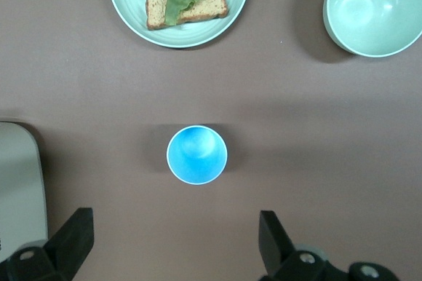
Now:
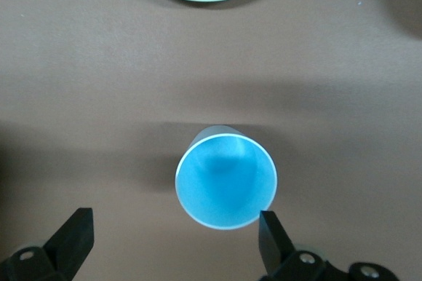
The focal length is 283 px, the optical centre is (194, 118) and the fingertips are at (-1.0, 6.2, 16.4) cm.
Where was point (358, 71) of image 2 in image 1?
[284, 85]
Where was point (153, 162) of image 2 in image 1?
[154, 152]
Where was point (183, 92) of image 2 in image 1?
[172, 104]
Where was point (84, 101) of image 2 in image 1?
[107, 113]
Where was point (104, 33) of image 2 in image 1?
[119, 69]
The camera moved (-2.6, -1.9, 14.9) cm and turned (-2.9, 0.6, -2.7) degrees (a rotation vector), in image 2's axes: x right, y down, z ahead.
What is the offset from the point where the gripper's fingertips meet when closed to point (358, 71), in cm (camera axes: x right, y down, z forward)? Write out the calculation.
Match in image 1: (284, 85)
Lens distortion: small
Corrected for the turn = (284, 85) rotated by (2.9, -0.6, 2.7) degrees = (283, 75)
Disparity in x = 283 − 358 = -75 px
Pixels from centre = 283 − 194 = 89 px
Depth = (focal length × move right − pixels from centre × move ahead) ÷ disparity = (283 × (-2.6) − 89 × 14.9) ÷ (-75) = (-735.8 − 1326.1) ÷ (-75) = -2061.9 ÷ (-75) = 27.5 cm
Right of the camera ≈ 16.1 cm
Down from the camera ≈ -4.7 cm
From the fingertips = (right, down, depth) − fingertips = (16.1, -4.7, 27.5) − (-1.0, 6.2, 16.4) = (17.1, -10.9, 11.1) cm
Is that point where the fingertips would close? no
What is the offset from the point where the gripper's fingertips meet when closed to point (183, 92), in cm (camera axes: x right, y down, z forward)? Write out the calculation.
Match in image 1: (172, 104)
Lens distortion: small
Corrected for the turn = (172, 104) rotated by (2.9, -0.6, 2.7) degrees = (170, 88)
Disparity in x = 170 − 183 = -13 px
Pixels from centre = 170 − 194 = -24 px
Depth = (focal length × move right − pixels from centre × move ahead) ÷ disparity = (283 × (-2.6) − (-24) × 14.9) ÷ (-13) = (-735.8 − (-357.6)) ÷ (-13) = -378.2 ÷ (-13) = 29.1 cm
Right of the camera = (x − centre x) × depth ÷ focal length = (183 − 194) × 29.1 ÷ 283 = -1.1 cm
Down from the camera = (y − centre y) × depth ÷ focal length = (92 − 118) × 29.1 ÷ 283 = -2.7 cm
From the fingertips = (right, down, depth) − fingertips = (-1.1, -2.7, 29.1) − (-1.0, 6.2, 16.4) = (-0.1, -8.9, 12.7) cm
Is that point where the fingertips would close? no
